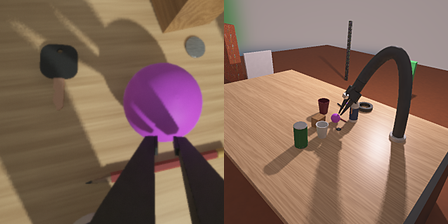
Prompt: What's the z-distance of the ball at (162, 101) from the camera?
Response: Around 123 millimetres.

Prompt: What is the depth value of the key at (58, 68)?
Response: The depth is 171 millimetres.

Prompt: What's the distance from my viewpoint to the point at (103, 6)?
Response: I'd estimate 181 millimetres.

